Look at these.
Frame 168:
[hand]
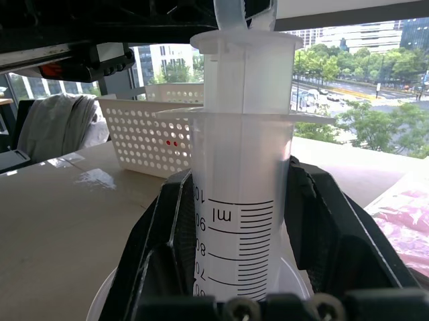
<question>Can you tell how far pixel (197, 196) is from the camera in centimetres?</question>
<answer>Pixel (197, 196) sits about 9.1 centimetres away.</answer>
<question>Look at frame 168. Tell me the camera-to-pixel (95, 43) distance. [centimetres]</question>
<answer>Roughly 9.4 centimetres.</answer>
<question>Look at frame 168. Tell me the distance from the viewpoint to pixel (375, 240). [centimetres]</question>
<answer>Maybe 6.2 centimetres.</answer>
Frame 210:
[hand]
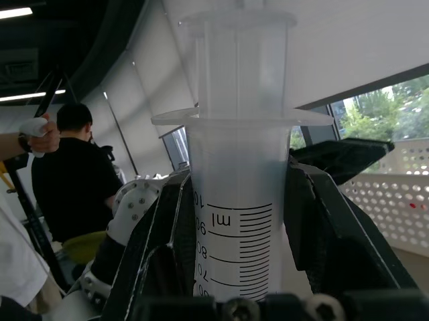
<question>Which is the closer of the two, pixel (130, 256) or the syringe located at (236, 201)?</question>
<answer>I'd say pixel (130, 256).</answer>
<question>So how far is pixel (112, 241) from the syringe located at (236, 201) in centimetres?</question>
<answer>Looks like 22.4 centimetres.</answer>
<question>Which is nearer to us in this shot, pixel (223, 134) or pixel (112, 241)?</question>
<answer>Pixel (223, 134) is closer to the camera.</answer>
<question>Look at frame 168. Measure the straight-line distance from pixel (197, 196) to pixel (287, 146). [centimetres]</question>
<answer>About 3.4 centimetres.</answer>
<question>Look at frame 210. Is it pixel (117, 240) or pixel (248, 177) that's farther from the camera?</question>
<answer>Pixel (117, 240) lies farther out.</answer>
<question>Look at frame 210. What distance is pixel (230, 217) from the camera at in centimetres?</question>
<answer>That's 8.7 centimetres.</answer>
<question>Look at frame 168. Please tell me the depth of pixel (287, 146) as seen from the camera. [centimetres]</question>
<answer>About 8.6 centimetres from the camera.</answer>
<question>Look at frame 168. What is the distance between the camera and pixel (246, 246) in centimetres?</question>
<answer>Pixel (246, 246) sits about 8.8 centimetres away.</answer>
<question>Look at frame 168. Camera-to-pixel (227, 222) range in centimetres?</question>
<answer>I'd estimate 8.6 centimetres.</answer>
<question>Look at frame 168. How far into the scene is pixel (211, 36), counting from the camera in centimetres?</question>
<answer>It's about 7.6 centimetres away.</answer>
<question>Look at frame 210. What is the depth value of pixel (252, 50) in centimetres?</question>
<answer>Roughly 7.5 centimetres.</answer>
